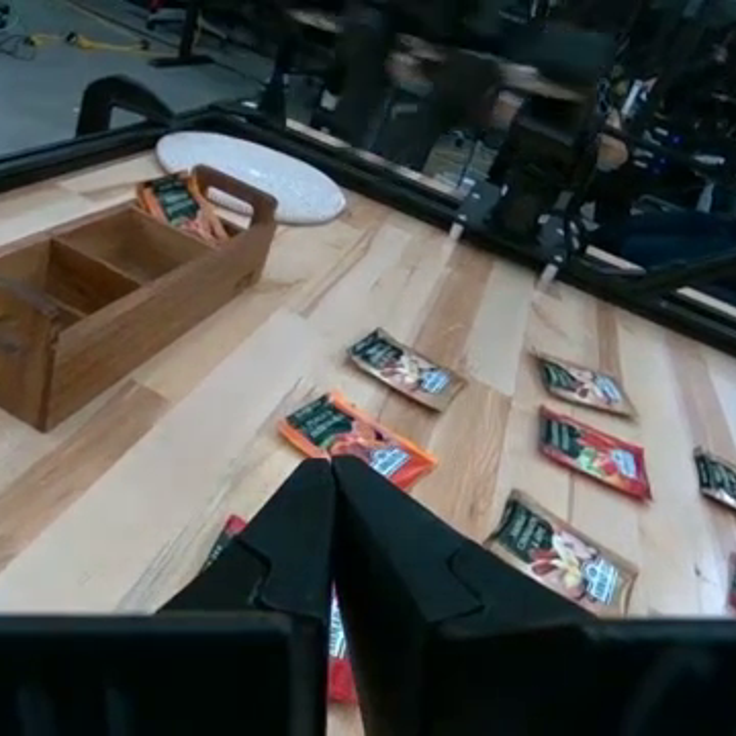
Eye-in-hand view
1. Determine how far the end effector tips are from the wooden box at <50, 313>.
Close to 8 in.
